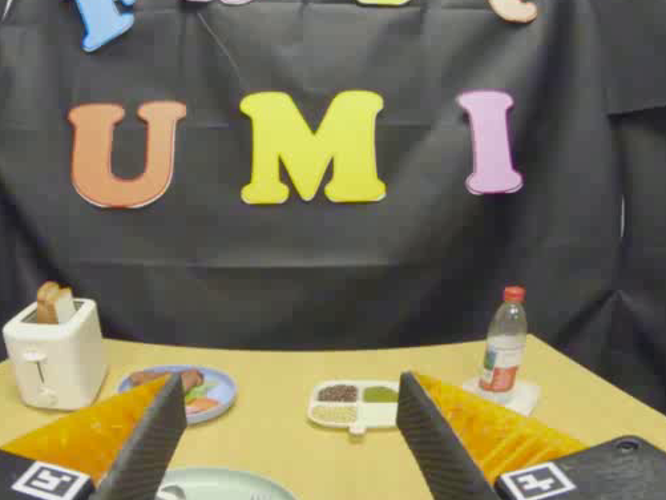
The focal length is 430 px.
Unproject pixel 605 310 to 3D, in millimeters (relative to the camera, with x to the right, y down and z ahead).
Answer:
(769, 225, 1024)

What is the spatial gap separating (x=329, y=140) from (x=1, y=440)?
1010mm

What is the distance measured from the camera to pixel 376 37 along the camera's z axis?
101.6 centimetres

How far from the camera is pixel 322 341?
1071mm

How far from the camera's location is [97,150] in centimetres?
96.6

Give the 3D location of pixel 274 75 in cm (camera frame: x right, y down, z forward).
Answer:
(-14.7, -51.0, 100.5)

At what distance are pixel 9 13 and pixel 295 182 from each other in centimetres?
111.3

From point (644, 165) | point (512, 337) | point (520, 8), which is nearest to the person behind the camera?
point (512, 337)

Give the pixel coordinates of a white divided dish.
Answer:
(355, 403)

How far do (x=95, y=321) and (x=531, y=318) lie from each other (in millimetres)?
1039

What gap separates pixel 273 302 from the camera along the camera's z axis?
1056mm

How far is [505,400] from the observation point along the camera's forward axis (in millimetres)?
597

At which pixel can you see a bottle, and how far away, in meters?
(503,346), 0.594 meters

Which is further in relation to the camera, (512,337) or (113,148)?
(113,148)

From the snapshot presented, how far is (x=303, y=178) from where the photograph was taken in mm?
1040

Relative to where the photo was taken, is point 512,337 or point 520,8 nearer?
point 512,337

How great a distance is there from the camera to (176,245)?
3.358 feet

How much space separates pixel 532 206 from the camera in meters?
1.05

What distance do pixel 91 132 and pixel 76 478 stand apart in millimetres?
1137

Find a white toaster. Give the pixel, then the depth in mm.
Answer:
[55, 354], 499 mm
